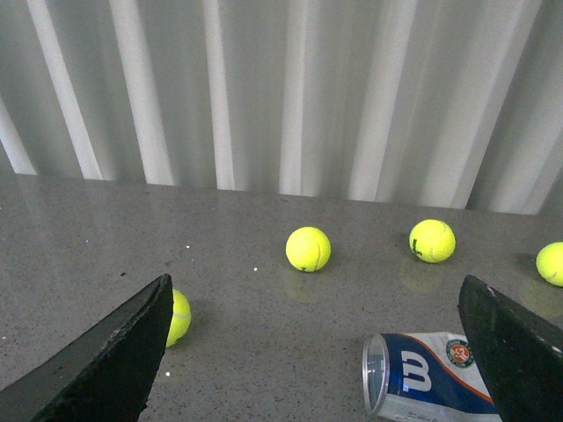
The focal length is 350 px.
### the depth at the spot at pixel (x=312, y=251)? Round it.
52 centimeters

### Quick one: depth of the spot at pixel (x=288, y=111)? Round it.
67 centimeters

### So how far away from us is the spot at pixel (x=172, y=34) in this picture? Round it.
64 centimeters

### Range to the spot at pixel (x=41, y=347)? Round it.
41 centimeters

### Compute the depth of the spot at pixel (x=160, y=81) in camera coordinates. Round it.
67 centimeters

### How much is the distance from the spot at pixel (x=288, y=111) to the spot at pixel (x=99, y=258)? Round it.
42 centimeters

